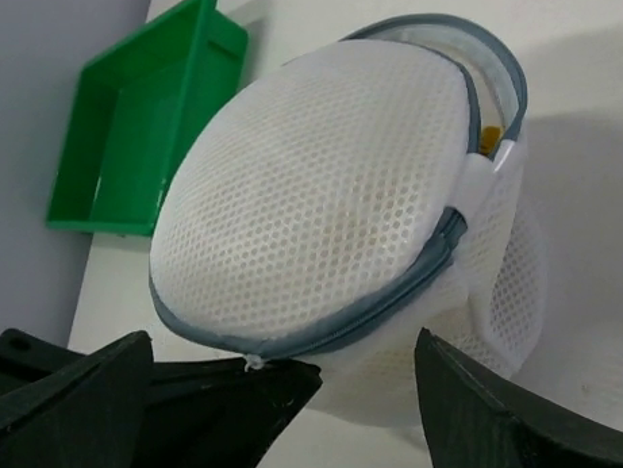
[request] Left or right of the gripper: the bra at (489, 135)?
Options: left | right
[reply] right
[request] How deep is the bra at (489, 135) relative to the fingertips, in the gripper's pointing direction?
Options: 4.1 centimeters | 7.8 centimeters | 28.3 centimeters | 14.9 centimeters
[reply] 7.8 centimeters
